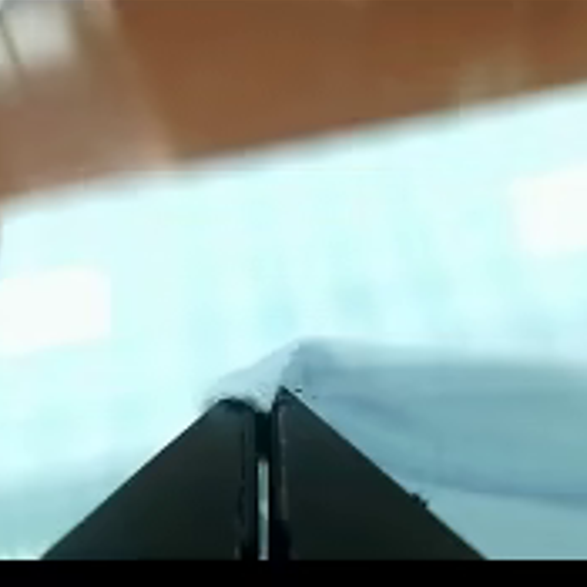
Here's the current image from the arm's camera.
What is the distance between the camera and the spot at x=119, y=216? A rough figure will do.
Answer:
87 cm
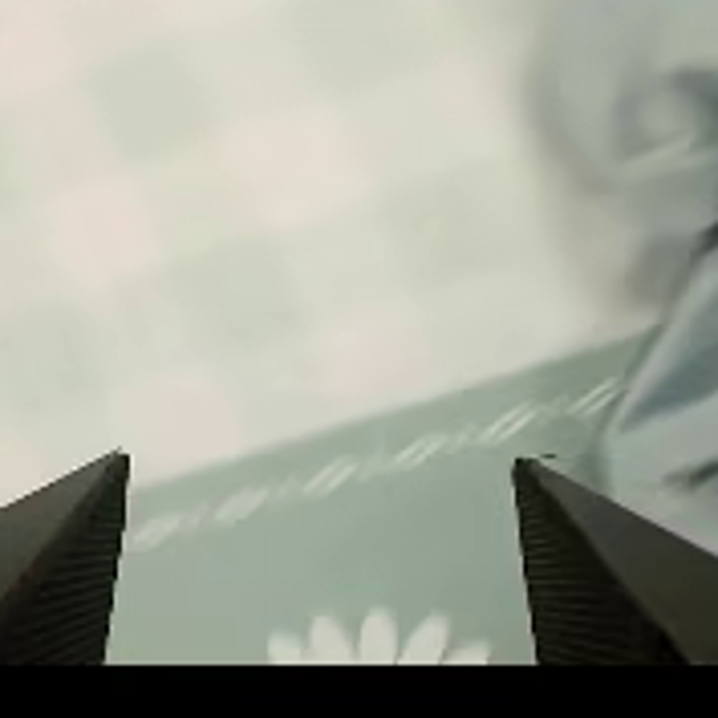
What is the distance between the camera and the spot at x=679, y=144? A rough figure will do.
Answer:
33 cm
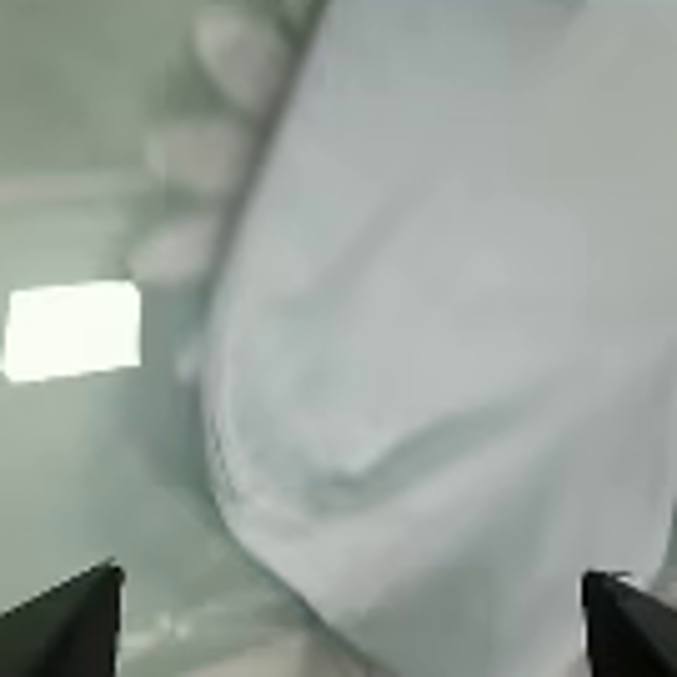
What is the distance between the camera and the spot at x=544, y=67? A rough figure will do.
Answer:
24 cm
